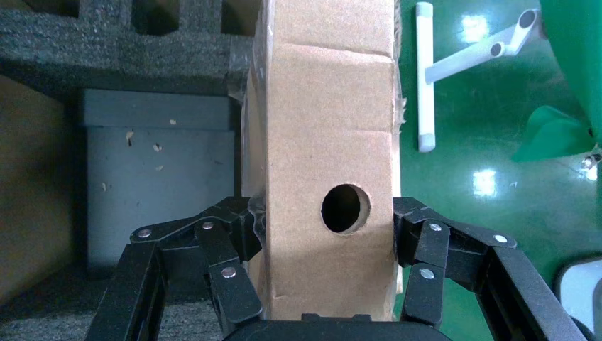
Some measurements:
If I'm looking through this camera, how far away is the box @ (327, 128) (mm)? 119 mm
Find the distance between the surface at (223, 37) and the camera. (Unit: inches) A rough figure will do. 12 in
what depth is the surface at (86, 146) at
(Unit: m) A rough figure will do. 0.35 m
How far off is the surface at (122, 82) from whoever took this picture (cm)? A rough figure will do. 31 cm
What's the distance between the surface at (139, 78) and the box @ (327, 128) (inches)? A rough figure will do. 10 in
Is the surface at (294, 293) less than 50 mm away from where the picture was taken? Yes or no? No
